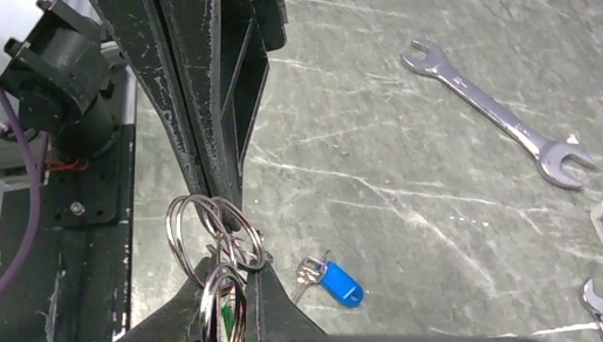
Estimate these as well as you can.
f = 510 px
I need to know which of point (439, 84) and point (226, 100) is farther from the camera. point (439, 84)
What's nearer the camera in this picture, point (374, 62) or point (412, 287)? point (412, 287)
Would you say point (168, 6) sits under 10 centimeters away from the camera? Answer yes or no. No
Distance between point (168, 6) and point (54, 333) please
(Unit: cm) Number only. 35.3
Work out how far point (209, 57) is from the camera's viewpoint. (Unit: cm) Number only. 15.9
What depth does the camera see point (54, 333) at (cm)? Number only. 40.3
